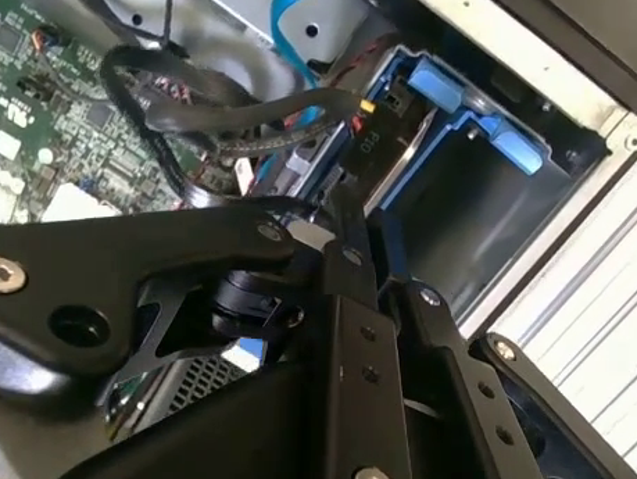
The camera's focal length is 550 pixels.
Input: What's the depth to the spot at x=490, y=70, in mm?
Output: Estimated at 160mm.
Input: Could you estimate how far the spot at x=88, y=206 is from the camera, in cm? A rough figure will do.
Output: It's roughly 32cm from the lens.
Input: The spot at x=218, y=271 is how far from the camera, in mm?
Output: About 100mm.
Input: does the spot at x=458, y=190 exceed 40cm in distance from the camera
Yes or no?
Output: No
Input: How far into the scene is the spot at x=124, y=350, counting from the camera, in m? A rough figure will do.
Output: 0.07m or so.
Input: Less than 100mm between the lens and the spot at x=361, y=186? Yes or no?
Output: No
